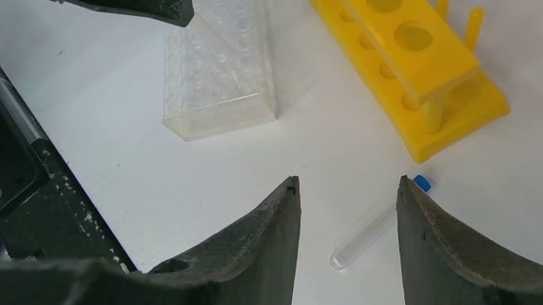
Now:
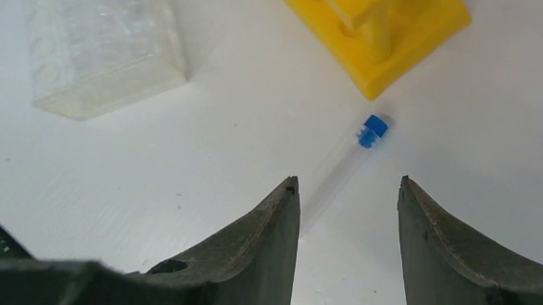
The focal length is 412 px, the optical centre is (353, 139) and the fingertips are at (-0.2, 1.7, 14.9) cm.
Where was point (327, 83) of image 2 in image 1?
[385, 143]
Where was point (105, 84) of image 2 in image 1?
[213, 113]
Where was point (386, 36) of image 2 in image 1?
[439, 113]
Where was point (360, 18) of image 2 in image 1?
[425, 98]
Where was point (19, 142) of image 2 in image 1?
[132, 152]
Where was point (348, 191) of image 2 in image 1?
[390, 234]
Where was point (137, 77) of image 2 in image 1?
[237, 111]
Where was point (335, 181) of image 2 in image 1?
[382, 223]
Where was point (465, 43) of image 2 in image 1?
[504, 127]
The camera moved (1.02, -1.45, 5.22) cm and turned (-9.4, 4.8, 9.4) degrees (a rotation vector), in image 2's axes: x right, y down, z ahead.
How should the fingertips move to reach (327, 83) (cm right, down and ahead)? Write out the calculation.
Match in image 1: (385, 143)
Lens distortion: small
With the camera's turn undone = (385, 143) rotated by (9.4, -4.8, -9.4) degrees = (345, 73)
Disparity in x = 345 − 327 = 18 px
Pixels from centre = 345 − 353 = -8 px
Depth = (focal length × move right − pixels from centre × move ahead) ÷ disparity = (412 × 1.02 − (-8) × 5.22) ÷ 18 = (420.24 − (-41.76)) ÷ 18 = 462 ÷ 18 = 25.7 cm
Right of the camera = (x − centre x) × depth ÷ focal length = (327 − 353) × 25.7 ÷ 412 = -1.6 cm
Down from the camera = (y − centre y) × depth ÷ focal length = (83 − 139) × 25.7 ÷ 412 = -3.5 cm
Offset = (right, down, depth) − fingertips = (-1.6, -3.5, 25.7) − (-0.2, 1.7, 14.9) = (-1.4, -5.2, 10.8) cm
Between the fingers? no
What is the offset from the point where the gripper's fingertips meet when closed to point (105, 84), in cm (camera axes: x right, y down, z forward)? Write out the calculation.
Match in image 1: (213, 113)
Lens distortion: small
With the camera's turn undone = (213, 113) rotated by (9.4, -4.8, -9.4) degrees = (162, 70)
Disparity in x = 162 − 105 = 57 px
Pixels from centre = 162 − 353 = -191 px
Depth = (focal length × move right − pixels from centre × move ahead) ÷ disparity = (412 × 1.02 − (-191) × 5.22) ÷ 57 = (420.24 − (-997.02)) ÷ 57 = 1417.26 ÷ 57 = 24.9 cm
Right of the camera ≈ -15.2 cm
Down from the camera ≈ -3.4 cm
Offset = (right, down, depth) − fingertips = (-15.2, -3.4, 24.9) − (-0.2, 1.7, 14.9) = (-15.0, -5.1, 10.0) cm
Between the fingers? no
